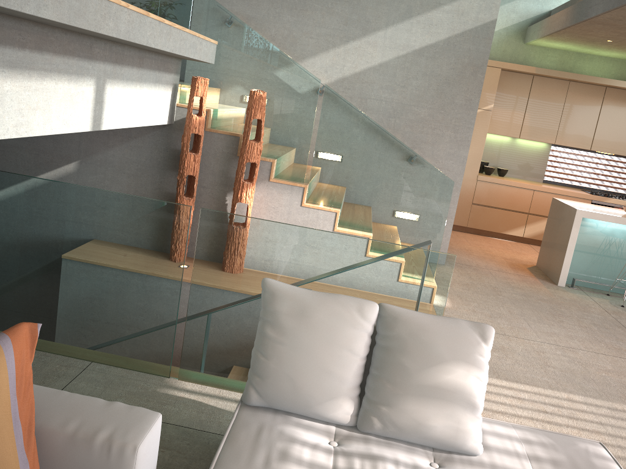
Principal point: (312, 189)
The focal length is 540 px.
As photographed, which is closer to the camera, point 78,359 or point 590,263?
point 78,359

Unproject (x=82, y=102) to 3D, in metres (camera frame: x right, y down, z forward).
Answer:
(-1.38, -0.52, 3.23)

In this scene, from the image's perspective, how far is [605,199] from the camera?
7899mm

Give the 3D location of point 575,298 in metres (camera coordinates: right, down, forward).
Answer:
(2.79, 1.17, 5.74)

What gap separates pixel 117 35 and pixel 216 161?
2054mm

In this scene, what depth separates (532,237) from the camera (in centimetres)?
810

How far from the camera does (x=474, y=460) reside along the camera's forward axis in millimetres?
2059

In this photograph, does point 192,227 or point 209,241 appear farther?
point 192,227

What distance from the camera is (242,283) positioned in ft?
9.35

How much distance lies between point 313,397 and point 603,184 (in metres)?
8.06

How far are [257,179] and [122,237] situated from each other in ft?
6.76

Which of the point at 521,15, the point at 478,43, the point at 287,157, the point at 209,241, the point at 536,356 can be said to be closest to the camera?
the point at 209,241

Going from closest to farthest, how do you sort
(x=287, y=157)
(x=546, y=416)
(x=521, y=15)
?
(x=546, y=416), (x=287, y=157), (x=521, y=15)

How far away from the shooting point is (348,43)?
5.95 metres

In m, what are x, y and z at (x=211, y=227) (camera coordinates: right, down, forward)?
(-0.53, 0.20, 2.82)

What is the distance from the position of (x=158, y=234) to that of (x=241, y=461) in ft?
4.49

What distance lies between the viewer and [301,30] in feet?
19.6

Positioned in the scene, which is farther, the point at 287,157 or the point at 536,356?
the point at 287,157

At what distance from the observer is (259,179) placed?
15.9 feet

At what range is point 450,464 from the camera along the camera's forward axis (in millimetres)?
2028

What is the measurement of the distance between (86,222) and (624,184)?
27.6 ft

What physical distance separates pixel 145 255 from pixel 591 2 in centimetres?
546

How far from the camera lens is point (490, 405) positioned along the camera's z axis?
326 cm
